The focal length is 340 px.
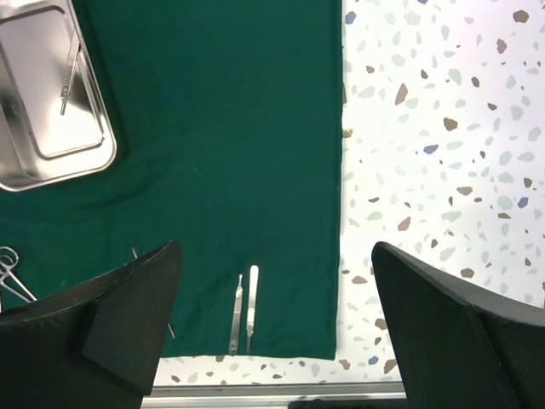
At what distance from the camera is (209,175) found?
1.426 feet

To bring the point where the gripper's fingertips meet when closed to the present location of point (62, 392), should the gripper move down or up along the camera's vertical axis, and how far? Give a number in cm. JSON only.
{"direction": "down", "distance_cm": 2.1}

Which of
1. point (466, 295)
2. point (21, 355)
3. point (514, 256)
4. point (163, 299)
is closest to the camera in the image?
point (21, 355)

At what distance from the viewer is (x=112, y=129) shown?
1.368ft

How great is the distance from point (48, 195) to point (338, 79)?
406mm

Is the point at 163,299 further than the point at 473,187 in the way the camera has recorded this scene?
No

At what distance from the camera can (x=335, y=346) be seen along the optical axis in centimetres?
47.1

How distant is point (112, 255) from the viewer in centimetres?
45.2

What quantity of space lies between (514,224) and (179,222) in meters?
0.450

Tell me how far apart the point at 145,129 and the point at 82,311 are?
15.43 inches

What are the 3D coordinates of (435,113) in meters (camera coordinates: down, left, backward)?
(-0.122, -0.199, -0.423)

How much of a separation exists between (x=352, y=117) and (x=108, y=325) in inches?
15.46

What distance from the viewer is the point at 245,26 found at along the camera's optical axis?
40.5cm

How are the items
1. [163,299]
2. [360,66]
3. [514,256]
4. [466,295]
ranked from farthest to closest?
1. [514,256]
2. [360,66]
3. [163,299]
4. [466,295]

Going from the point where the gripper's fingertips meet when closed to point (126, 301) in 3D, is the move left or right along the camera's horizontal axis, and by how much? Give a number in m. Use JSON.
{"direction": "left", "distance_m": 0.043}

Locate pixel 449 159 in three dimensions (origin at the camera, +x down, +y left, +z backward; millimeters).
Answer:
(-65, -221, -433)

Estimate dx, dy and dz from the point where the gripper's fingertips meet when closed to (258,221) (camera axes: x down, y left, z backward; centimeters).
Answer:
(-0.2, 2.6, -29.5)

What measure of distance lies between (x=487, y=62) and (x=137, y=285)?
0.479 metres

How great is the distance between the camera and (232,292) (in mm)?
461

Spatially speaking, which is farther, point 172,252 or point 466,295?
point 172,252

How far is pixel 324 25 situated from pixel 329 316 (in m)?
0.377

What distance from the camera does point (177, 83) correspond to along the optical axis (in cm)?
41.6

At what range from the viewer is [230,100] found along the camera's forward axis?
16.51 inches

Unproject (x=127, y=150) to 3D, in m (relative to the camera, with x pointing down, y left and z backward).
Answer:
(-0.077, 0.196, -0.430)

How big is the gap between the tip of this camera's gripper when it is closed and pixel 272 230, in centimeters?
29.7

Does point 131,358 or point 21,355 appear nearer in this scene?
point 21,355

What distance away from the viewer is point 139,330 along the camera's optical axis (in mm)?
106
